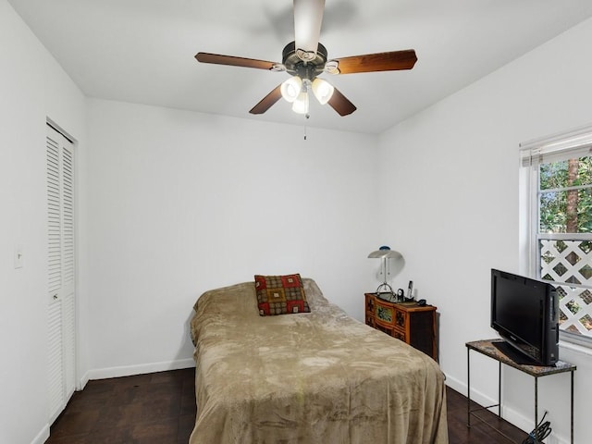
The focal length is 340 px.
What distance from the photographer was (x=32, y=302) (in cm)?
211

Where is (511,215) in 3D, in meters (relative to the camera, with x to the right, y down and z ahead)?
(1.59, -0.05, 2.51)

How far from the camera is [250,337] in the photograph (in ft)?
8.38

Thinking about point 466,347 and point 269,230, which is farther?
point 269,230

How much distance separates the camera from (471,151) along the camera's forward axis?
9.42 feet

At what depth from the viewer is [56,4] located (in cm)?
190

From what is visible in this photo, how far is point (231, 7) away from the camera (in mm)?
1913

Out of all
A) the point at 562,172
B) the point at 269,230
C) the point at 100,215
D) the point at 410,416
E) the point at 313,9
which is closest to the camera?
the point at 313,9

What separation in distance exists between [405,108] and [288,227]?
1756 millimetres

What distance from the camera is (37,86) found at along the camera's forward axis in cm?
221

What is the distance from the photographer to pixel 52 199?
2.51 m

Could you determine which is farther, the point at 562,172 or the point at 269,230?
the point at 269,230

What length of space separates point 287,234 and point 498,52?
252 cm

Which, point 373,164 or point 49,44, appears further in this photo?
point 373,164

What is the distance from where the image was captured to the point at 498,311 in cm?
243

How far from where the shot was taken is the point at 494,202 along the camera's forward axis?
2646 mm

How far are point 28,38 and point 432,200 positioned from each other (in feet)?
11.0

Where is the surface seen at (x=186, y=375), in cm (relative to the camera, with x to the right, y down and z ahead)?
(-106, 148, 329)

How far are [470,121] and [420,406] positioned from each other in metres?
2.26

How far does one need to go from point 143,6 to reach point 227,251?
2.30 m

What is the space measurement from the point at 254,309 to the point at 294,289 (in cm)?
44

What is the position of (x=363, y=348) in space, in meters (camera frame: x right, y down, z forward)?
(0.45, 0.84, 2.26)

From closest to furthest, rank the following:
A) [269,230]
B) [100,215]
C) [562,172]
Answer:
1. [562,172]
2. [100,215]
3. [269,230]
